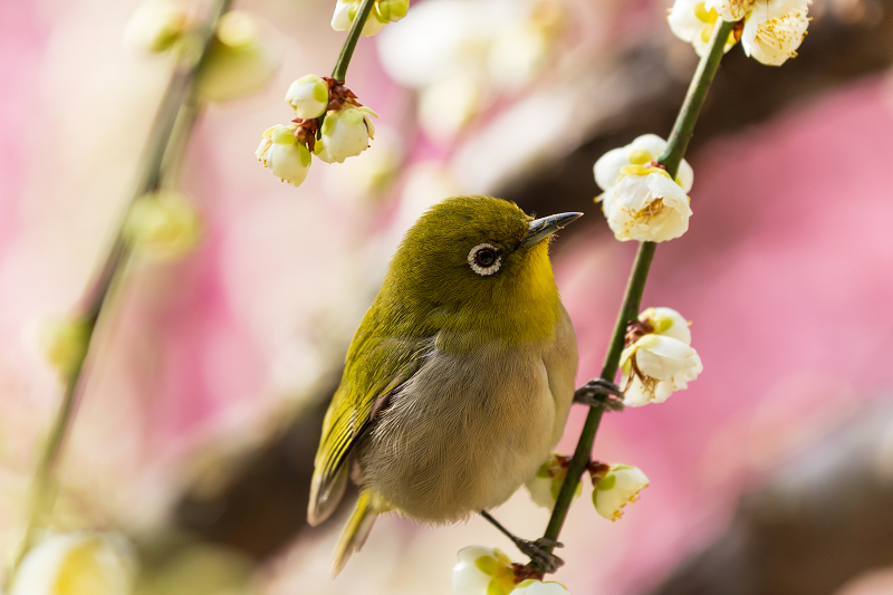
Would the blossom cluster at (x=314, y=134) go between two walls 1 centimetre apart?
No
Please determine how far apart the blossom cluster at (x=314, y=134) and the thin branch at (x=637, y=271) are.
7.2 centimetres
